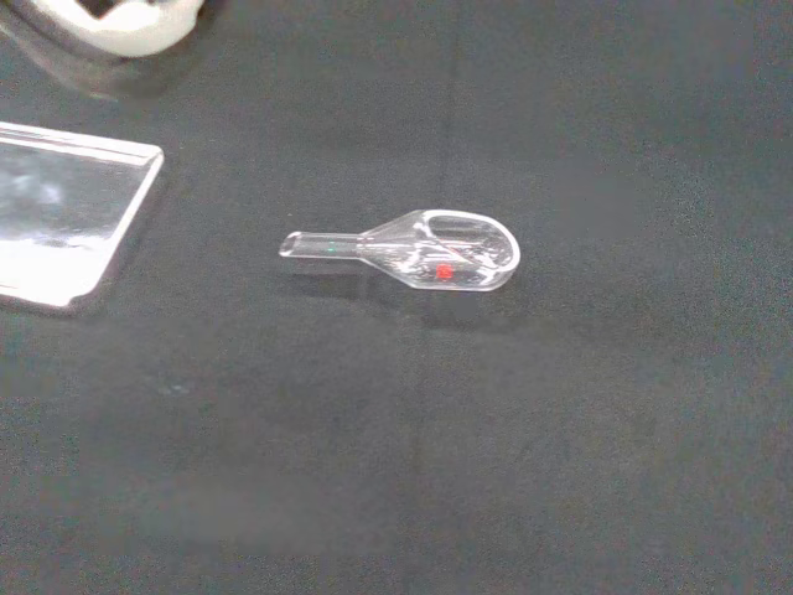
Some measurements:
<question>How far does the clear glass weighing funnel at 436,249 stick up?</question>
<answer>22 millimeters.</answer>
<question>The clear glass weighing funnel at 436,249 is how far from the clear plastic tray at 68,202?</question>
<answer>176 millimeters.</answer>
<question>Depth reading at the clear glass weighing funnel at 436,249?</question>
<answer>344 millimeters.</answer>
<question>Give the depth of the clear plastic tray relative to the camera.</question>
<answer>362 millimeters.</answer>
